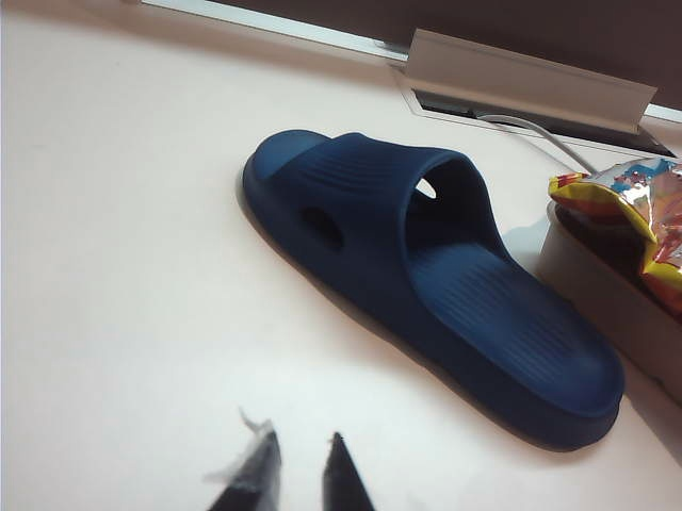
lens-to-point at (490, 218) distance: 0.313 metres
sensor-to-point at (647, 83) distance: 0.699 metres
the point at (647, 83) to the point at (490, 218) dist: 0.560 metres
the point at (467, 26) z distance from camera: 0.604 metres
